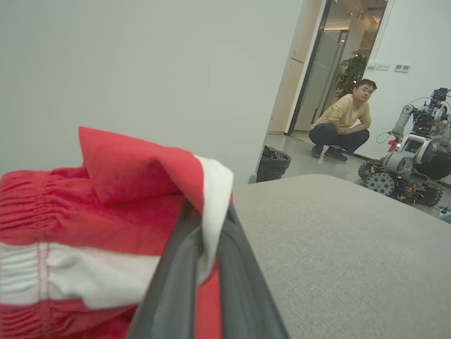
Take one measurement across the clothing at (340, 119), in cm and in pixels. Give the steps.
Physical span ≈ 34.2 cm
Edges: (337, 101), (342, 130)
Span in pixels = √((342 - 337)² + (130 - 101)²) = 29 px
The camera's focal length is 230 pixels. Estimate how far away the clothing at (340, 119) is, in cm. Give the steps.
Distance from the camera = focal length · physical span / span in pixels = 230 · 34.2 / 29 = 271.2 cm
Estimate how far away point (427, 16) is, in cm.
260.8
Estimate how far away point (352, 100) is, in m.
2.551
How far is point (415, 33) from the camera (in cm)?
272.1
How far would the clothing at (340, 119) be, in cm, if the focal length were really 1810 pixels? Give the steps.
Distance from the camera = focal length · physical span / span in pixels = 1810 · 34.2 / 29 = 2134.6 cm
